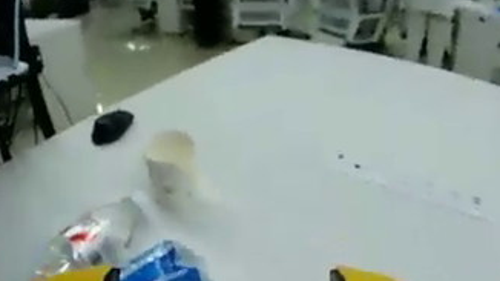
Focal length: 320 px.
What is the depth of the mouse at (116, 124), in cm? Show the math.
Actual size ≈ 8.1 cm
Edges: (93, 134), (133, 118)
Size in the image = √((133 − 93)² + (134 − 118)²) = 43 px
Distance = focal length × actual size ÷ size in the image = 320 × 8.1 ÷ 43 = 60.3 cm
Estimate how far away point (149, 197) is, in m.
0.430
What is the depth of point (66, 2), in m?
4.465
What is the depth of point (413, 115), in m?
0.573
